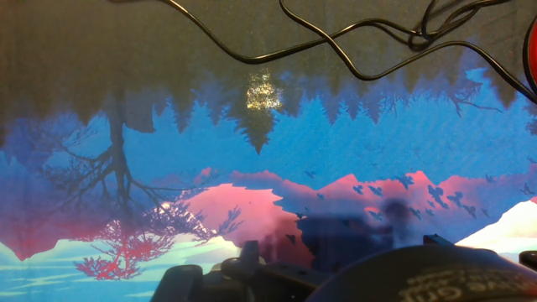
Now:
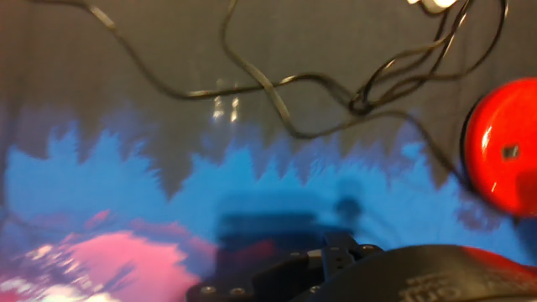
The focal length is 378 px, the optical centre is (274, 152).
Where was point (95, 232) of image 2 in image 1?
[202, 187]
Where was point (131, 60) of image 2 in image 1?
[208, 37]
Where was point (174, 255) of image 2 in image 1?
[270, 198]
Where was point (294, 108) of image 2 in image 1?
[356, 54]
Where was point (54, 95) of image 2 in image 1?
[152, 77]
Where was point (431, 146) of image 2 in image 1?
[495, 69]
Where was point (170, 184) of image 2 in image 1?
[257, 139]
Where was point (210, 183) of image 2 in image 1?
[290, 133]
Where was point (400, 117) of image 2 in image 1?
[460, 45]
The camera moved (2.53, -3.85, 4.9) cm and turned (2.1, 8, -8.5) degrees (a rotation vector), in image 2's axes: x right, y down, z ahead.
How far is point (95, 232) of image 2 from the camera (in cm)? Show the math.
In image 1: (202, 187)
Lens distortion: small
Without the rotation = (202, 187) rotated by (-2.1, -8, 8.5) degrees = (140, 187)
Shift in x = 140 - 95 = 45 px
Pixels from centre = 140 - 274 = -134 px
Depth = (focal length × move right - pixels from centre × move ahead) / shift = (378 × 2.53 - (-134) × 4.9) / 45 = (956.34 - (-656.6)) / 45 = 1612.94 / 45 = 35.8 cm
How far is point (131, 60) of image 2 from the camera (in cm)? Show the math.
In image 1: (208, 37)
Lens distortion: small
Without the rotation = (208, 37) rotated by (-2.1, -8, 8.5) degrees = (171, 36)
Shift in x = 171 - 131 = 40 px
Pixels from centre = 171 - 274 = -103 px
Depth = (focal length × move right - pixels from centre × move ahead) / shift = (378 × 2.53 - (-103) × 4.9) / 40 = (956.34 - (-504.7)) / 40 = 1461.04 / 40 = 36.5 cm
